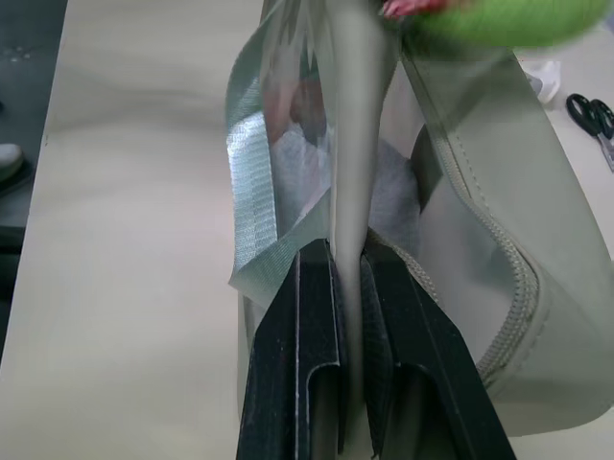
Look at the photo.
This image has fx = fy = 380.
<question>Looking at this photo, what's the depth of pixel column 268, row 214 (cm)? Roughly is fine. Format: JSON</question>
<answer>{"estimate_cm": 17}</answer>
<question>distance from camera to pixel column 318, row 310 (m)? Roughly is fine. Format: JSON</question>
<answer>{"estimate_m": 0.07}</answer>
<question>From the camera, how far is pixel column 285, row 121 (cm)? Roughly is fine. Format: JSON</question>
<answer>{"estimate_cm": 18}</answer>
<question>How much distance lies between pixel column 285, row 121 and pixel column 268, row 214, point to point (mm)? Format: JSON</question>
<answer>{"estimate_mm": 45}</answer>
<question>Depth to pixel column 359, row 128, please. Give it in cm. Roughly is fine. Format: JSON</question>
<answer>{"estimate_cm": 9}</answer>
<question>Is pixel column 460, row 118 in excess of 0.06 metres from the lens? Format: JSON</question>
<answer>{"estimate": true}</answer>
